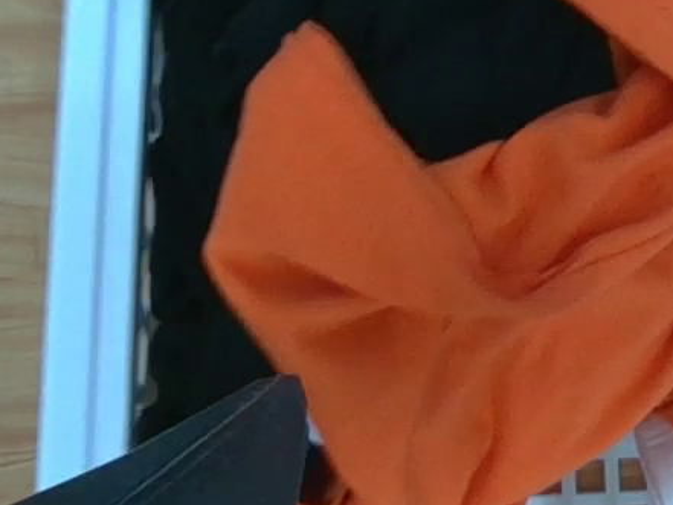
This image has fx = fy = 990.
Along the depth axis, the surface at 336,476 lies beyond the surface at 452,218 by 44 mm.
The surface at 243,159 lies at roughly 222 mm from the camera.
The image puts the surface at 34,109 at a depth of 386 mm.
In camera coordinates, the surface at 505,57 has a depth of 250 mm.
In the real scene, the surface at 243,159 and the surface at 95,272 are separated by 41 mm, point to point.
